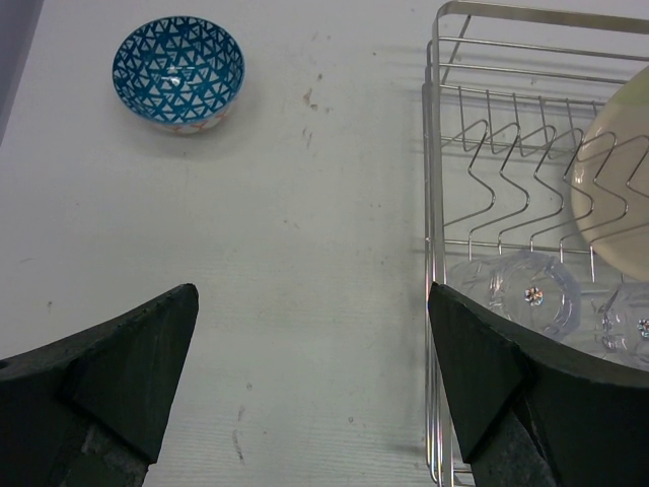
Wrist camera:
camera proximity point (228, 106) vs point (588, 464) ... Point (588, 464)
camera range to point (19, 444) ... 6.6 centimeters
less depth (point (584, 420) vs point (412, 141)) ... Point (584, 420)
